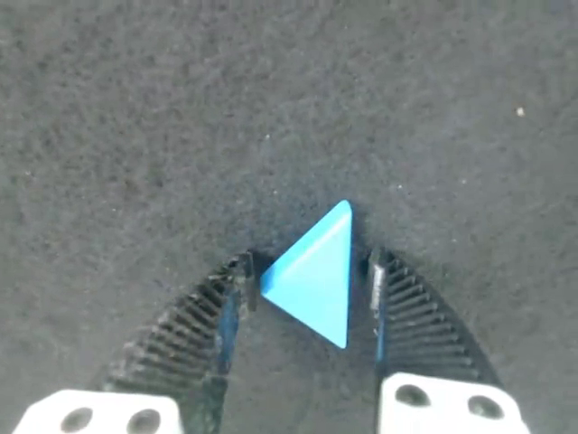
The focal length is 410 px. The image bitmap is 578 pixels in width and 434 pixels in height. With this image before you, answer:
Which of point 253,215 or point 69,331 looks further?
point 69,331

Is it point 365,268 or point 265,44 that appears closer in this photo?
point 265,44

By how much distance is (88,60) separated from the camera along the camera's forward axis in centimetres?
9.5

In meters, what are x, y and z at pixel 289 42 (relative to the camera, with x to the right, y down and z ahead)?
(0.001, -0.038, 0.092)

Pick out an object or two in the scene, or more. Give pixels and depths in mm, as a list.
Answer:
- light blue triangle (317, 281): 116 mm

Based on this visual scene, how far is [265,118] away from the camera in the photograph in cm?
10.0

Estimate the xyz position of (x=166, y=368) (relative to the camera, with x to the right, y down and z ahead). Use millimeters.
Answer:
(-24, 32, 84)

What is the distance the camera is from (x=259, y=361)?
0.458ft

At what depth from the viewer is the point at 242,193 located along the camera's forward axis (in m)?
0.109

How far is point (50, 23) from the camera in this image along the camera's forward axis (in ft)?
0.300

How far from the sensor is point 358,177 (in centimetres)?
10.7

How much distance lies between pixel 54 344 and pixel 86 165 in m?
0.069

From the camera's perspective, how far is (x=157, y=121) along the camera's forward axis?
0.332 feet

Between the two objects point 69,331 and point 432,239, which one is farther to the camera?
point 69,331

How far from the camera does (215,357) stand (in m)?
0.089

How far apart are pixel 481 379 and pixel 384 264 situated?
0.037m

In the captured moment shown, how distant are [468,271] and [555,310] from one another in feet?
0.111

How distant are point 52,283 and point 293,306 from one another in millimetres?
74
